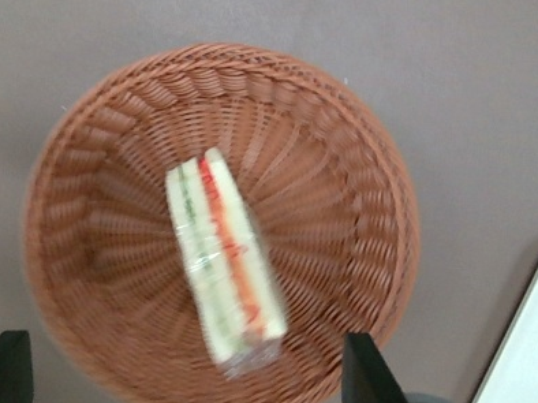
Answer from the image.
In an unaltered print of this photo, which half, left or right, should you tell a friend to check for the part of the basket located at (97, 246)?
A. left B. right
A

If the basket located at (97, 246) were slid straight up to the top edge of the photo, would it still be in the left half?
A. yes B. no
A

